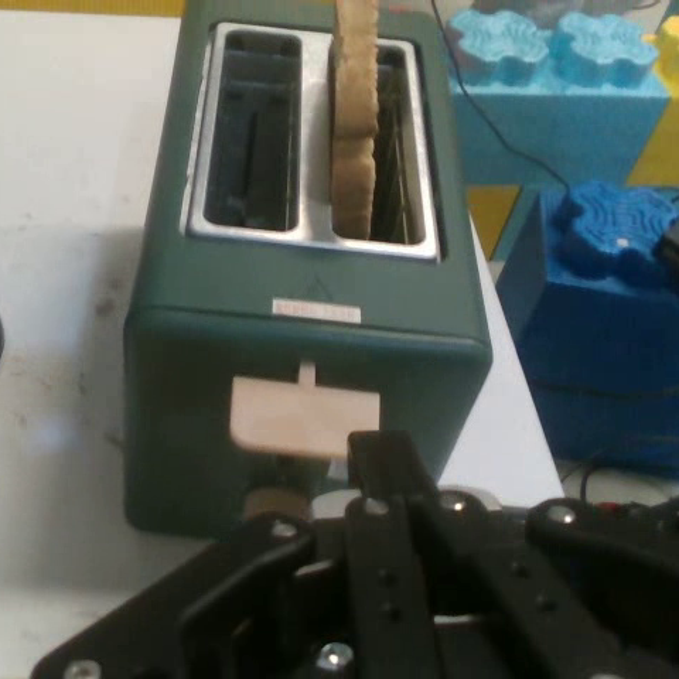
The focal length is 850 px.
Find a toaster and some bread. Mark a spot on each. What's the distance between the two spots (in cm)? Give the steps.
Toaster: at (201, 341), depth ≈ 28.6 cm
Bread: at (352, 112), depth ≈ 30.2 cm
Difference in the image plane ≈ 9.6 cm
Depth difference = 30.2 - 28.6 = 1.6 cm
Distance = √(difference in the image plane² + depth difference²) = √(9.6² + 1.6²) = 9.7 cm
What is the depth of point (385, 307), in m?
0.291
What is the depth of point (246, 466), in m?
0.344
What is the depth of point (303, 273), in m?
0.298
